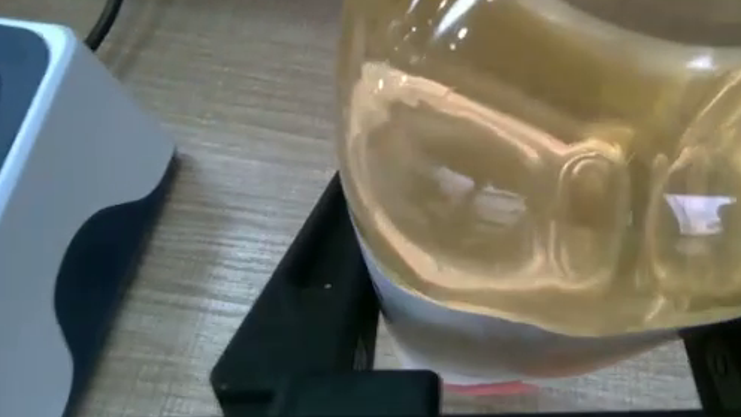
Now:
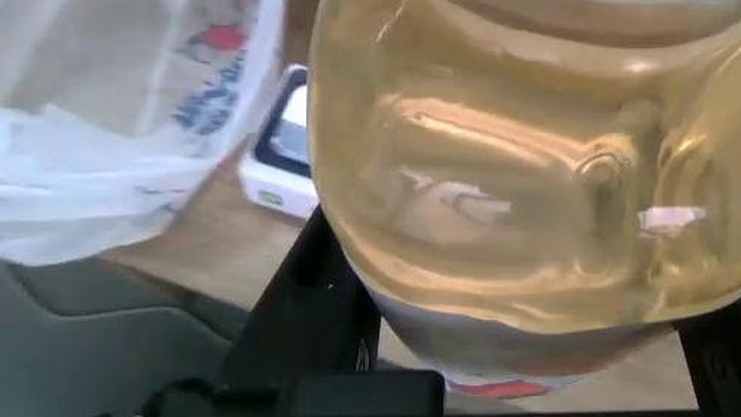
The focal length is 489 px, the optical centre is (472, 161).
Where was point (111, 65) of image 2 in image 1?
out of view
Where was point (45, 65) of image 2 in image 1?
out of view
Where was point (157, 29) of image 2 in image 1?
out of view
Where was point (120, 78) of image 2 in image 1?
out of view
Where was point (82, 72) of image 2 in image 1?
out of view
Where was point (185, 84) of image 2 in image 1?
out of view
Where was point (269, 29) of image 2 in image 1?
out of view
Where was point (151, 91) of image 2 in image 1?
out of view
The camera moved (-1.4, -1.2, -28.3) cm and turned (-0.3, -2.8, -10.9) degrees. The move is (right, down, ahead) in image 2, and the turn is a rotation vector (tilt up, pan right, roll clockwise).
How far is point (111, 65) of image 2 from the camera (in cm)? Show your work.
Match in image 1: out of view, so can't triangulate
Depth ~ 44.0 cm
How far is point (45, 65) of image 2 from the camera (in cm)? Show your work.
Match in image 1: out of view, so can't triangulate
Depth ~ 42.2 cm
